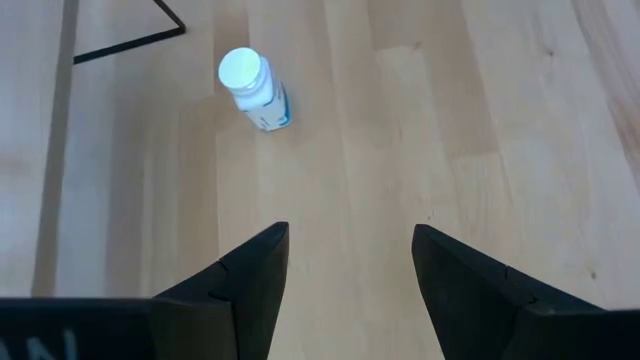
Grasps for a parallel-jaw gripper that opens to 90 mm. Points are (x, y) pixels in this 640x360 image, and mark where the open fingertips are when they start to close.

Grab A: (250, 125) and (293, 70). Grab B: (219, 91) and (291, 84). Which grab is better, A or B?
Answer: B

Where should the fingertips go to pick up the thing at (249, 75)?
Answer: [[227, 112], [283, 63]]

